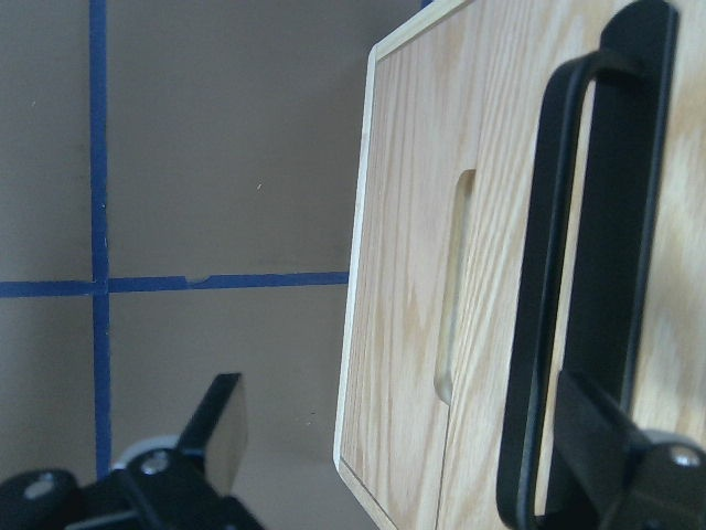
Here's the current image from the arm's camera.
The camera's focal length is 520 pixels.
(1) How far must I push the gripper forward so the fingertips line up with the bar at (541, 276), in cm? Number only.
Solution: 1.3
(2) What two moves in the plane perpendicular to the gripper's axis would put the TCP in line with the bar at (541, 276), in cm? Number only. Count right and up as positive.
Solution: 4.5, 3.3
